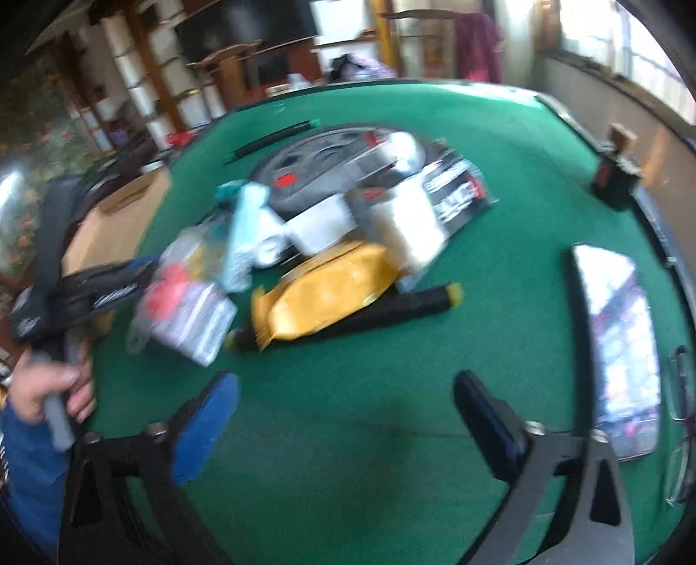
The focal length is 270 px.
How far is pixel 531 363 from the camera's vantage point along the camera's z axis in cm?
13.2

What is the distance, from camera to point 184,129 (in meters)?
2.100

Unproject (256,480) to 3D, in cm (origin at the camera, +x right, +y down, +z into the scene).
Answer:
(-5.3, 11.1, 12.6)

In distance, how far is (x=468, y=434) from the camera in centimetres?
12.1

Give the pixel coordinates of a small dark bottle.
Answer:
(616,174)

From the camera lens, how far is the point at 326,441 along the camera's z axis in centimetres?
13.5

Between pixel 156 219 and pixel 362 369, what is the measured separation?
1.279 ft

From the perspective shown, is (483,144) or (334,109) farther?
(334,109)

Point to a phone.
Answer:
(618, 343)

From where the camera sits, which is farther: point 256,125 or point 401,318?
point 256,125

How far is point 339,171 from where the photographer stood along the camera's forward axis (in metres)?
0.199

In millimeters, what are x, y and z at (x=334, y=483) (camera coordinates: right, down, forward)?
(-6, 104, 120)

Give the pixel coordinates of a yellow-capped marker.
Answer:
(392,309)

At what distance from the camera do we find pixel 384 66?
53.55 inches

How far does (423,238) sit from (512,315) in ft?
0.258

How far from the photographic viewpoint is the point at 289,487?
0.399 ft

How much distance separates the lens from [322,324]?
15.9 cm

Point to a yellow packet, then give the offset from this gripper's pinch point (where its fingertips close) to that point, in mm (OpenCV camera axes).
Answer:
(331,291), offset (-10, -38, 31)

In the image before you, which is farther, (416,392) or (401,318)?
(401,318)

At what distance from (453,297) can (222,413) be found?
0.143m

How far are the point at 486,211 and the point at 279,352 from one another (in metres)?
0.205
